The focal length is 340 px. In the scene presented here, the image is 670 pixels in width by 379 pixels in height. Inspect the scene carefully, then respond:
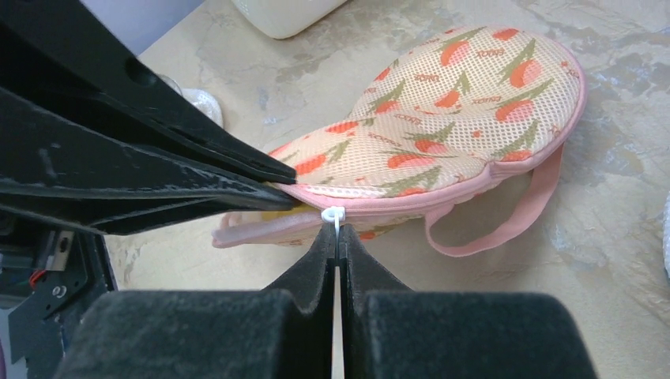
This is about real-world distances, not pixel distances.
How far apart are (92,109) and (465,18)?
14.87 inches

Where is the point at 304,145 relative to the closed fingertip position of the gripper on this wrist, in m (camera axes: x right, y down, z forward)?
(-0.020, -0.044, 0.051)

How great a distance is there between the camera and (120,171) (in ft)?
0.313

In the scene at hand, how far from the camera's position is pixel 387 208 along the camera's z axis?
0.154 metres

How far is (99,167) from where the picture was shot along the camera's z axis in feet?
0.296

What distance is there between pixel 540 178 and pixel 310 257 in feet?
0.747

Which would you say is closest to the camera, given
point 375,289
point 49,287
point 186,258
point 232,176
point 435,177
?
point 375,289

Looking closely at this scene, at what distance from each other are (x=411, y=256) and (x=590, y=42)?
0.255 m

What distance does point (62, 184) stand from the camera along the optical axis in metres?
0.081

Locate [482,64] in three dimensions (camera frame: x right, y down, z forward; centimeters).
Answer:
(11.2, -10.3, 26.9)

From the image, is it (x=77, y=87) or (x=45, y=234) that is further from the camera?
(x=45, y=234)

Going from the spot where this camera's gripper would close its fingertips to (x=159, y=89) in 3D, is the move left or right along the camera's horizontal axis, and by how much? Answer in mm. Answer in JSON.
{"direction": "left", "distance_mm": 56}

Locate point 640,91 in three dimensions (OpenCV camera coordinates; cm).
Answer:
(24.3, -8.4, 27.4)

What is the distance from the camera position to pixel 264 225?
0.166 metres

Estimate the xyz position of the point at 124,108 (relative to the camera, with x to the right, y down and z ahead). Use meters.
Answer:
(-0.062, -0.025, 0.097)

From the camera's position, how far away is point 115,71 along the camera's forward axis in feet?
0.310

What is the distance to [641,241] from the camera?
9.14 inches

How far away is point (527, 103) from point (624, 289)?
140 mm

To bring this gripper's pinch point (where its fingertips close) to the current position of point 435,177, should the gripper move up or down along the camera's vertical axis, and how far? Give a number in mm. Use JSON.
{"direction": "up", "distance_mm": 24}

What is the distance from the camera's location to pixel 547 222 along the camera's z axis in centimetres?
25.7

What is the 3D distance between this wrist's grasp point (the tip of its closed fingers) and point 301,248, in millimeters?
174

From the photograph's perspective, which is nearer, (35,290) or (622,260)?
(622,260)

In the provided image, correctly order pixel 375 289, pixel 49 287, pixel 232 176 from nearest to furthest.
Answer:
pixel 375 289 < pixel 232 176 < pixel 49 287

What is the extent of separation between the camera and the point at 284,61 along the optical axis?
434mm

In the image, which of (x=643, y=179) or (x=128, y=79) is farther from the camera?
(x=643, y=179)

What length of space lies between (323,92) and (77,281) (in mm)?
350

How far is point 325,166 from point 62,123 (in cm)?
11.1
